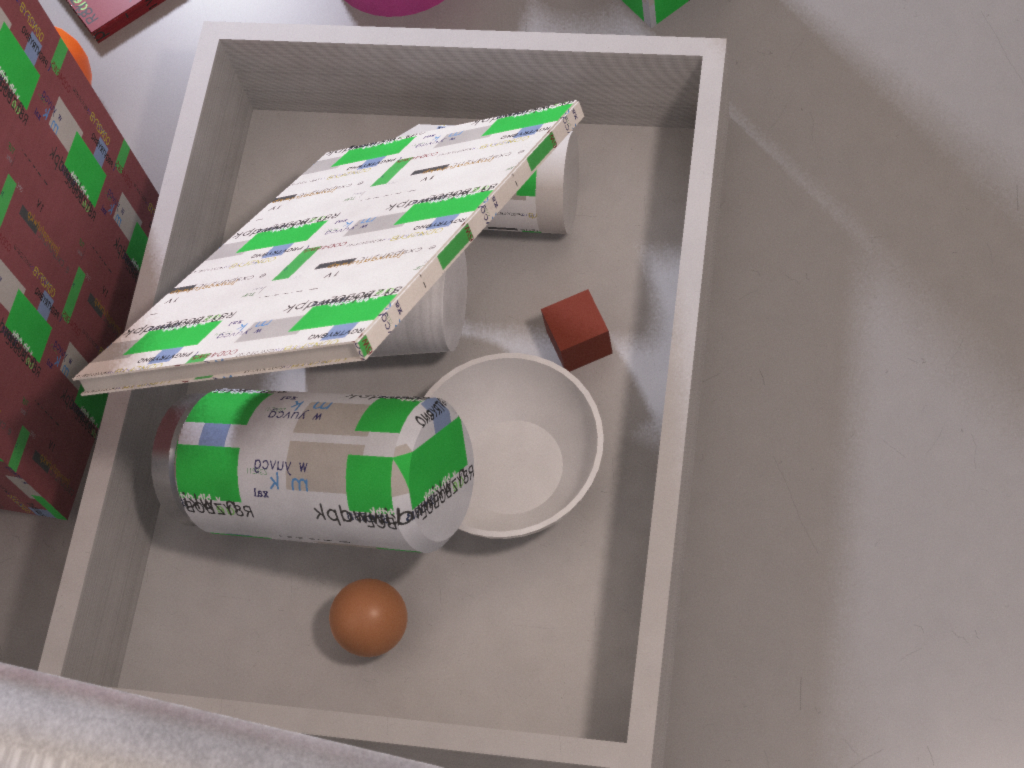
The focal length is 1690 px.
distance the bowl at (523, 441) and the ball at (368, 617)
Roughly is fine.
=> 13 centimetres.
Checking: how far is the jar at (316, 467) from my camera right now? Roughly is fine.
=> 81 centimetres.
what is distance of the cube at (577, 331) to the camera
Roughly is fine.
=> 91 centimetres.
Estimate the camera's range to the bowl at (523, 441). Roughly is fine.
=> 91 centimetres.
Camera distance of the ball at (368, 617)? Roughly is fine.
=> 84 centimetres.
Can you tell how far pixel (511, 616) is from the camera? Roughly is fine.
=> 87 centimetres.
